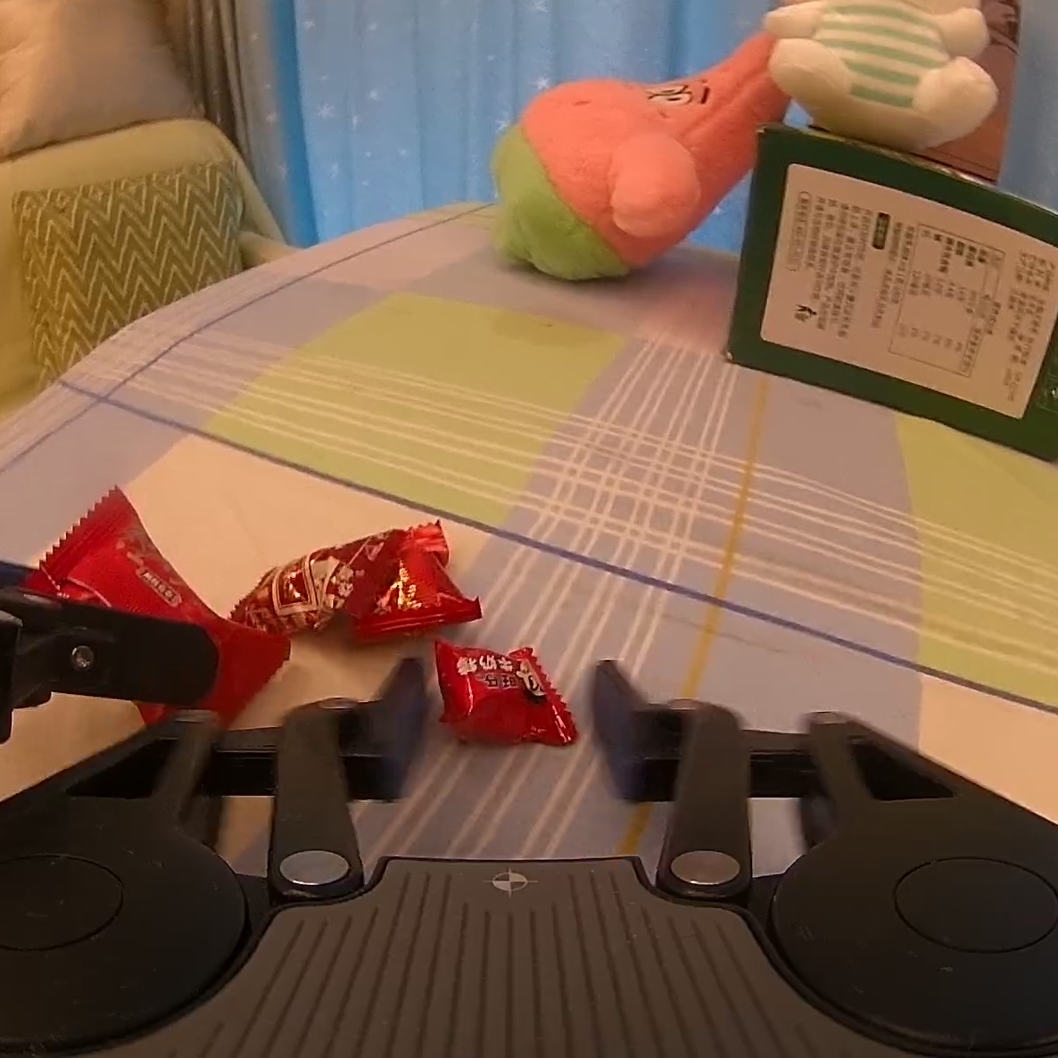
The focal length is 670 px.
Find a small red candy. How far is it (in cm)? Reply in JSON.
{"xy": [501, 696], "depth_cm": 15.4}
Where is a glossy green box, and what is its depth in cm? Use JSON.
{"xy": [919, 316], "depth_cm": 27.6}
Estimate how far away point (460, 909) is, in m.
0.050
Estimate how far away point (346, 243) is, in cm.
49.4
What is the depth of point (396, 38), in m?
0.857
